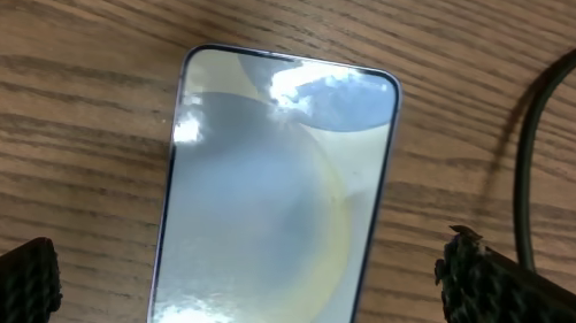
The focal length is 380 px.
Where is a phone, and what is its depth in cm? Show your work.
Location: (283, 123)
Opposite edges: (167, 186), (374, 217)
Span in pixels = √((374 - 167)² + (217 - 186)²) = 209 px
True span ≈ 7.7 cm
Distance from the camera = focal length × true span / span in pixels = 380 × 7.7 / 209 = 14.0 cm
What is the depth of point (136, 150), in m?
0.133
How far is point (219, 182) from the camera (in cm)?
13.3
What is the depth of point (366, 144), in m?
0.132
